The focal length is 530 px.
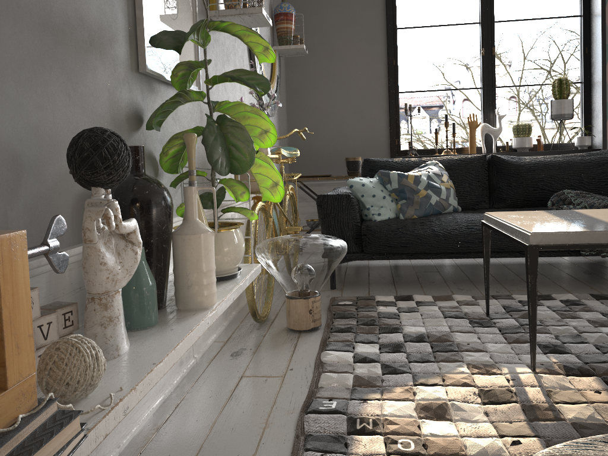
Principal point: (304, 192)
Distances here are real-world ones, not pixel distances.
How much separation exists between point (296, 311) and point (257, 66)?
174 cm

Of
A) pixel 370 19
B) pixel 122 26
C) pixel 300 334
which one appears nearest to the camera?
pixel 122 26

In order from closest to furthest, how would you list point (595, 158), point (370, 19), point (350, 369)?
point (350, 369), point (595, 158), point (370, 19)

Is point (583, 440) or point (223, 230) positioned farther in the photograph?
point (223, 230)

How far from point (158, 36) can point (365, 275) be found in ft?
7.81

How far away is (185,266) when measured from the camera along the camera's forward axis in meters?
1.40

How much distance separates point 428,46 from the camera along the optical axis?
113ft

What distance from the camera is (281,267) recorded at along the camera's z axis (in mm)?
2289

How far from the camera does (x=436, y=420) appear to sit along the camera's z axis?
1.53m

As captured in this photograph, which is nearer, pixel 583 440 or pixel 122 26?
pixel 583 440

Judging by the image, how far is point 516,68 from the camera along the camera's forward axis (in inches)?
1336

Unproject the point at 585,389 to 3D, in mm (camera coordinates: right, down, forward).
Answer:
(904, 634, 1689)

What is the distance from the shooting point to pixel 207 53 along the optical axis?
97.5 inches

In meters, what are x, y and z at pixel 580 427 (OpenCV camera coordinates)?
(0.75, 0.64, 1.43)

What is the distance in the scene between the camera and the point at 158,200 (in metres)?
1.39

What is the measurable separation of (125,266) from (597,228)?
5.15 ft

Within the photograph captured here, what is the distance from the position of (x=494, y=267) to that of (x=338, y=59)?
2.28 m

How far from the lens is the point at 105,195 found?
1.13 metres

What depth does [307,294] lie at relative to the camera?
239cm

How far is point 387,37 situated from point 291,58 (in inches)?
34.7

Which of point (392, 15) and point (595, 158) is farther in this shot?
point (392, 15)

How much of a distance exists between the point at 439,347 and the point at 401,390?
442mm

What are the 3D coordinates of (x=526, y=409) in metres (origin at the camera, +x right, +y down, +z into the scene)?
(0.66, 0.65, 1.56)
